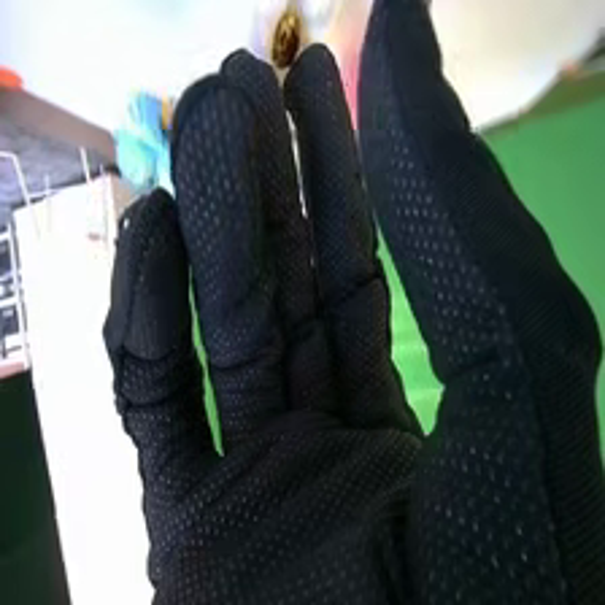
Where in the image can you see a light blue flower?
(139, 141)

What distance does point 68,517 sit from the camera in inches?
94.33
